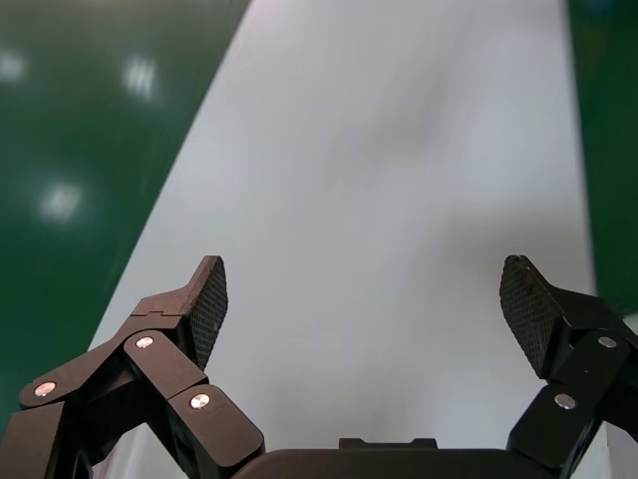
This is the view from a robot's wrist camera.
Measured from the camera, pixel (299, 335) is 17.7 inches away.
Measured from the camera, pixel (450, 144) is 22.9 inches away.
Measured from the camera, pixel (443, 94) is 24.6 inches away.
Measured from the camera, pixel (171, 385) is 3.6 inches away.
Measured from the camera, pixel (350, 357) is 17.1 inches away.
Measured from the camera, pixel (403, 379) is 16.5 inches away.
